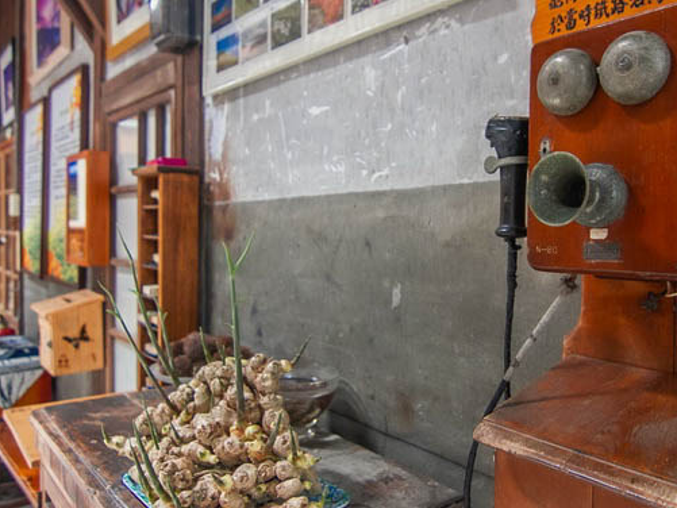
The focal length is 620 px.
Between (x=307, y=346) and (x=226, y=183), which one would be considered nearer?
(x=307, y=346)

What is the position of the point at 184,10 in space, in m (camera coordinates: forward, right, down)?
(2.37, -0.57, -0.92)

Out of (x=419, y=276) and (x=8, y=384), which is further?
(x=8, y=384)

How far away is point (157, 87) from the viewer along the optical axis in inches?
109

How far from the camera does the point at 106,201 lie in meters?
3.60

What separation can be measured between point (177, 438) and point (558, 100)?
2.75 feet

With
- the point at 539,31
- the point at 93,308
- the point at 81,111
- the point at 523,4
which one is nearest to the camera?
the point at 539,31

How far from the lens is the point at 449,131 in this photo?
134cm

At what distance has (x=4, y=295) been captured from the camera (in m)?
6.73

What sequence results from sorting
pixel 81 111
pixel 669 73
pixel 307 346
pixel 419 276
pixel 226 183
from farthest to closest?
pixel 81 111, pixel 226 183, pixel 307 346, pixel 419 276, pixel 669 73

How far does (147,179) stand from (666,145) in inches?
87.5

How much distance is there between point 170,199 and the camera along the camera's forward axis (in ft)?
7.81

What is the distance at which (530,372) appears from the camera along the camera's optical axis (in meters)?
1.17

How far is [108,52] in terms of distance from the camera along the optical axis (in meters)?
3.37

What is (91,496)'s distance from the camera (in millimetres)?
1329

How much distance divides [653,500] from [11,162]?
6726mm

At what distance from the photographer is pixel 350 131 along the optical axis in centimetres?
165

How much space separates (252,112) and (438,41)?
2.99ft

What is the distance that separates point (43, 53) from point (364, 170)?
14.3ft

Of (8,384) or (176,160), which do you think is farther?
(8,384)

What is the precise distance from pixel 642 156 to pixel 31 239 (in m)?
5.36

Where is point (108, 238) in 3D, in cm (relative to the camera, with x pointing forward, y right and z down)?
(364, -127, -10)

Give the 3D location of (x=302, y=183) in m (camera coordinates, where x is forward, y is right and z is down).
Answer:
(1.86, -0.10, -0.21)
